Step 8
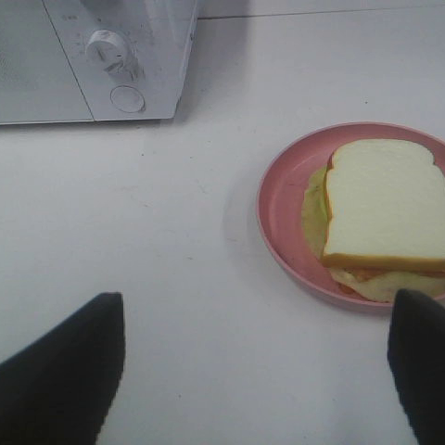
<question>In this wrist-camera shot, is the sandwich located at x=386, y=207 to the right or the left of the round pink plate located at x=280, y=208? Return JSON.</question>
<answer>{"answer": "right"}</answer>
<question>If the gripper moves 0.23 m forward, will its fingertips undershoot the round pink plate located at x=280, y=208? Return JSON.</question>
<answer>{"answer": true}</answer>
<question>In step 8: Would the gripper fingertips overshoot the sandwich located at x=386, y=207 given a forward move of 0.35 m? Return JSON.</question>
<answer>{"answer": true}</answer>
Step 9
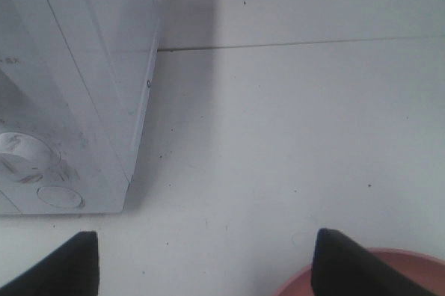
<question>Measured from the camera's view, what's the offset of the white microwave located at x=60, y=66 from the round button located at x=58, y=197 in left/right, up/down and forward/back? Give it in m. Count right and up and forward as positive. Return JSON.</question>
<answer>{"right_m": 0.037, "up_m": 0.084, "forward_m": -0.093}</answer>
